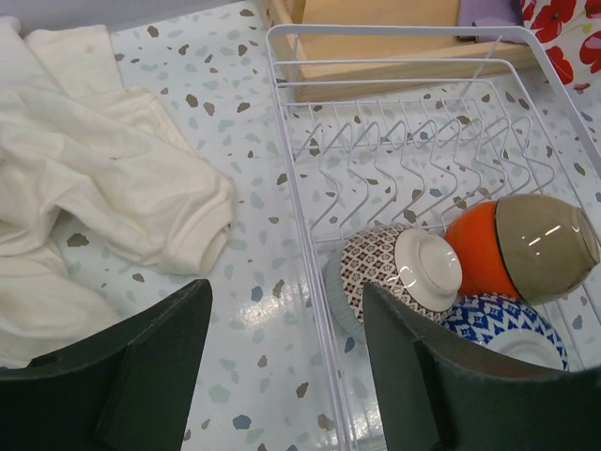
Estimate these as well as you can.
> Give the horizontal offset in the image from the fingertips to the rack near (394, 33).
Right by 10.4 cm
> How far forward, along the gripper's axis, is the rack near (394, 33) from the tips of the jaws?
32.8 cm
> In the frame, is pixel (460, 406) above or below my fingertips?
Below
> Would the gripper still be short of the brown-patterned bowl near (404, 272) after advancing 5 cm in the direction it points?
Yes
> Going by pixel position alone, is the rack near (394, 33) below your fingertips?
No
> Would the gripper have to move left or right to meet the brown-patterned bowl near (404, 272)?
Right
